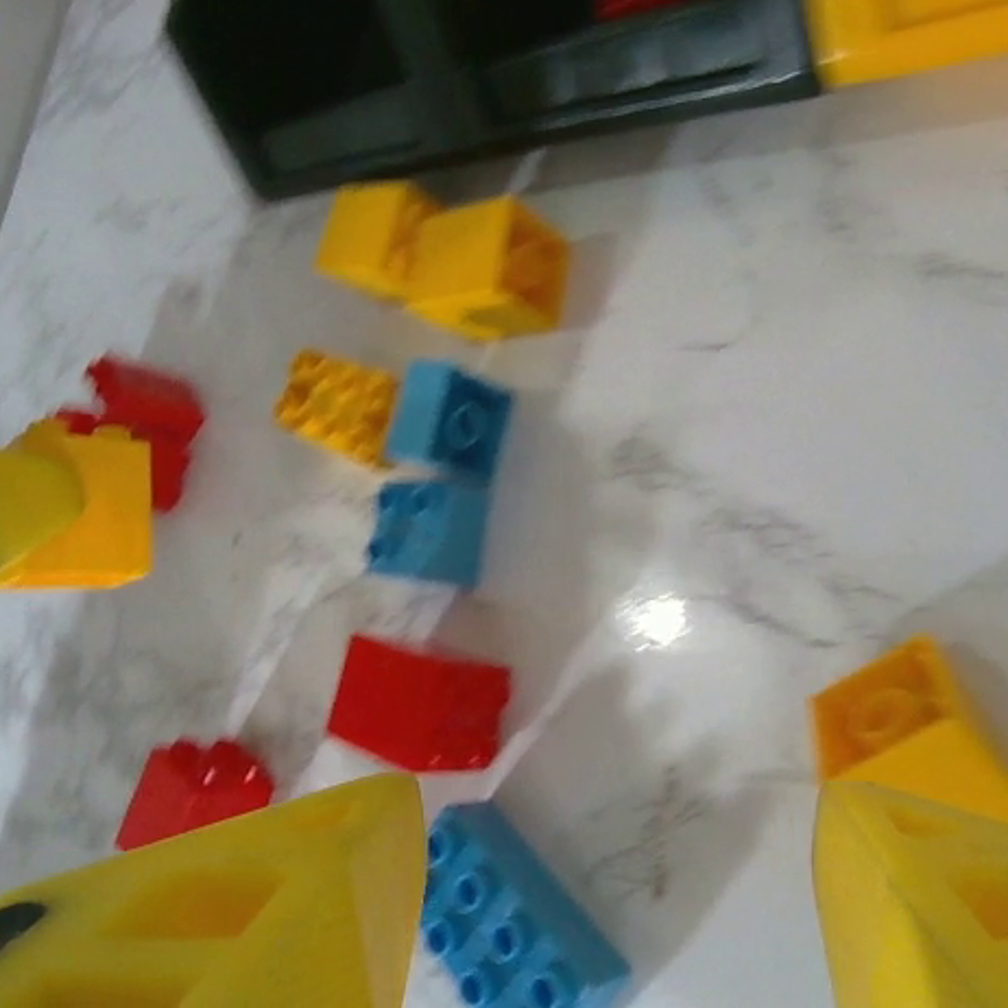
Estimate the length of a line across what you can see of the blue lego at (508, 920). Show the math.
True size ≈ 3.5 cm
Edges: (449, 971), (557, 880)
Size in the image = sqrt((557 - 449)^2 + (971 - 880)^2) = 141 px
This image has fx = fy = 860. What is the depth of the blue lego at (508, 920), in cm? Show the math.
Depth = focal length * true size / size in the image = 860 * 3.5 / 141 = 21.3 cm
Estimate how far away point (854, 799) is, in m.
0.083
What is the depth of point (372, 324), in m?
0.333
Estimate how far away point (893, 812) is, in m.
0.081
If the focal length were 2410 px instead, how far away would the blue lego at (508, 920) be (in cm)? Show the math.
Depth = focal length * true size / size in the image = 2410 * 3.5 / 141 = 59.8 cm
